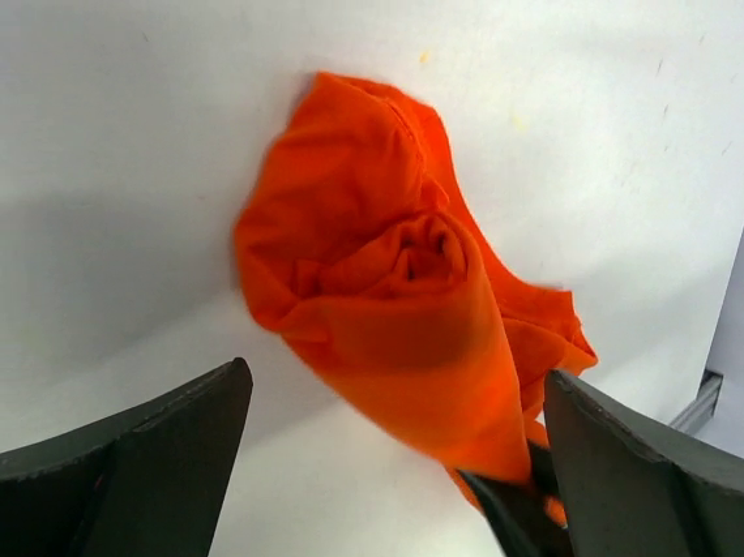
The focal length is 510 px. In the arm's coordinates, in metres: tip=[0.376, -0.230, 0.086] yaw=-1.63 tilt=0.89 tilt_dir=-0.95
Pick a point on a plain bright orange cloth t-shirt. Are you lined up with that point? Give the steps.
Plain bright orange cloth t-shirt: at (392, 300)
Where the gripper would land if it went straight down: (313, 333)
Offset right in the image ≈ 0.020 m
Offset up in the image ≈ 0.013 m
Image right, in the arm's axes = (cos(yaw), sin(yaw)) = (cos(-1.63), sin(-1.63)) = (-0.059, -0.998)
Image up, in the arm's axes = (-sin(yaw), cos(yaw)) = (0.998, -0.059)
Move = offset right × image right + offset up × image up = 0.020 × (-0.059, -0.998) + 0.013 × (0.998, -0.059) = (0.012, -0.021) m
New position = tip + move = (0.376, -0.230) + (0.012, -0.021) = (0.388, -0.251) m
Length of the move = √(0.012² + (-0.021)²) = 0.024 m
Lined up (within 0.02 m)? 0.024 ≥ 0.02, so no
